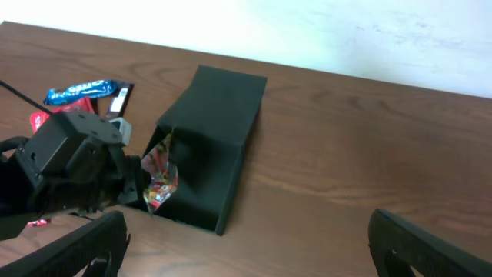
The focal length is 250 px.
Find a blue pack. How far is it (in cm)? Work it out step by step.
Pixel: (98, 88)
Opposite edges: (45, 98), (116, 86)
Size in the image = √((116 - 45)² + (98 - 86)²) = 72 px
Physical size ≈ 18.3 cm
Distance = focal length · physical size / size in the image = 250 · 18.3 / 72 = 63.5 cm
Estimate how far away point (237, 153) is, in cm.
53.3
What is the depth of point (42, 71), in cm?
73.5
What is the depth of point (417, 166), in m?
0.56
